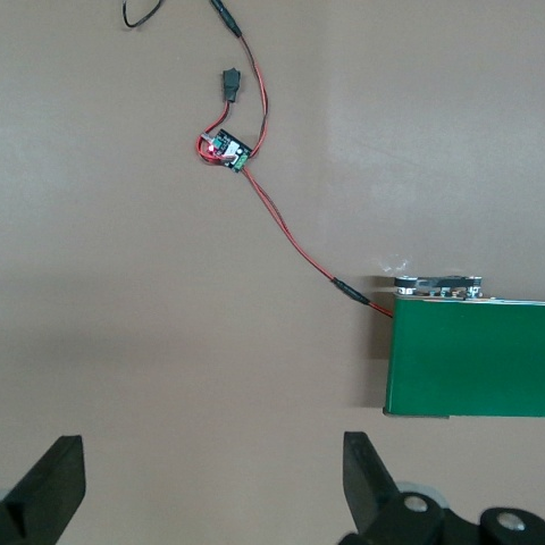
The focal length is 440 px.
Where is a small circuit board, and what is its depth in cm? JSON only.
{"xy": [229, 148], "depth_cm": 55.6}
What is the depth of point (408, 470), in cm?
64.5
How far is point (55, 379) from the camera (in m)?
0.612
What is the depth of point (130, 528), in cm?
65.0
